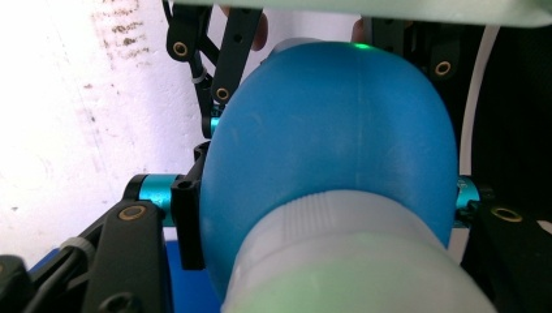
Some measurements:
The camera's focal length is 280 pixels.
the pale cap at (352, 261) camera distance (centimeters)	5.3
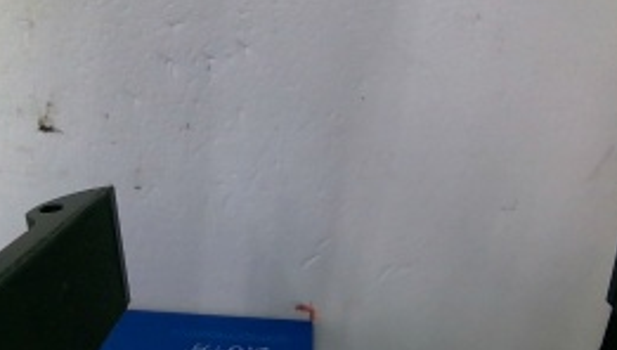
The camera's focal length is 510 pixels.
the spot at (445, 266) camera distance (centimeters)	22.9
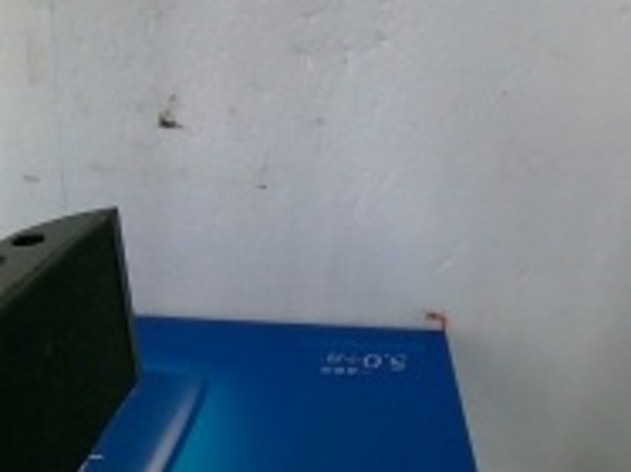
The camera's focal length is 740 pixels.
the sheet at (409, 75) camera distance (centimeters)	27.5
